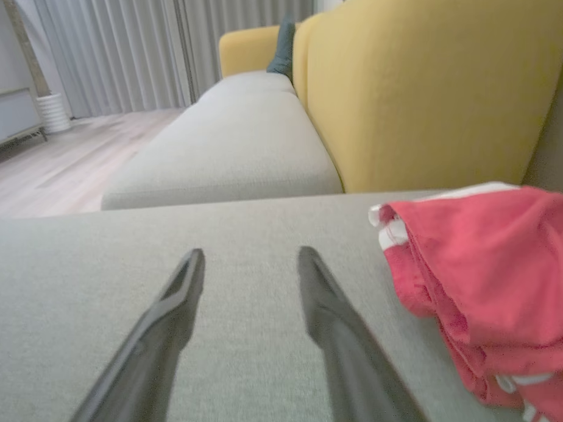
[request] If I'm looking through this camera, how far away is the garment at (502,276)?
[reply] About 20.0 centimetres.
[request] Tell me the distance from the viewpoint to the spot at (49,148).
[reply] Depth: 240.2 centimetres.
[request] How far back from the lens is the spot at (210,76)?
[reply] About 354.6 centimetres from the camera.
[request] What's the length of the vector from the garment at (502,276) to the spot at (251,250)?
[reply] roughly 22.1 centimetres
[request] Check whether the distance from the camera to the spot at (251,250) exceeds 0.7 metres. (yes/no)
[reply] no
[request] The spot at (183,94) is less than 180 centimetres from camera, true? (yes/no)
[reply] no
